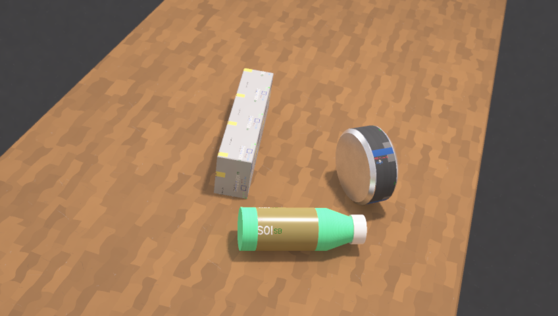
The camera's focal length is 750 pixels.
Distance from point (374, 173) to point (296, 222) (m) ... 0.104
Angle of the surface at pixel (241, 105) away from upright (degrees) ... 90
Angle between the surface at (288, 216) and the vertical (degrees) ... 79
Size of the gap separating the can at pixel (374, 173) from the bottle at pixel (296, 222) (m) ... 0.028
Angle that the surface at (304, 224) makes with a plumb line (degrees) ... 58
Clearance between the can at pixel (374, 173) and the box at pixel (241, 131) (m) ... 0.088
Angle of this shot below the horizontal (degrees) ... 38
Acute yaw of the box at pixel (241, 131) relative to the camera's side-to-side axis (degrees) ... 83
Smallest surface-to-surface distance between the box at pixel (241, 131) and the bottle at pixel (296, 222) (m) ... 0.047
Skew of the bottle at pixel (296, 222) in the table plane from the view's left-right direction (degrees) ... 7
